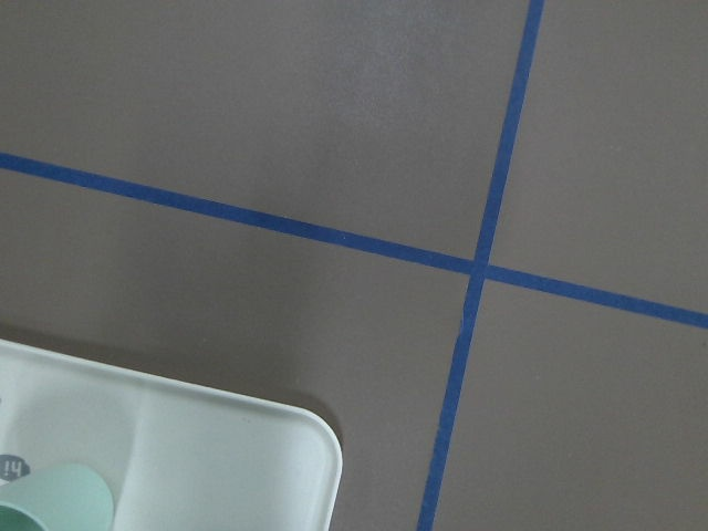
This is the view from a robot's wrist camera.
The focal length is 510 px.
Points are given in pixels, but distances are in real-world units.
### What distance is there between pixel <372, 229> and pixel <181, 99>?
Just about 150 mm.

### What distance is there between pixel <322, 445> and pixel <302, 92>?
It's about 228 mm.

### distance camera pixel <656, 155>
About 334 mm from the camera.

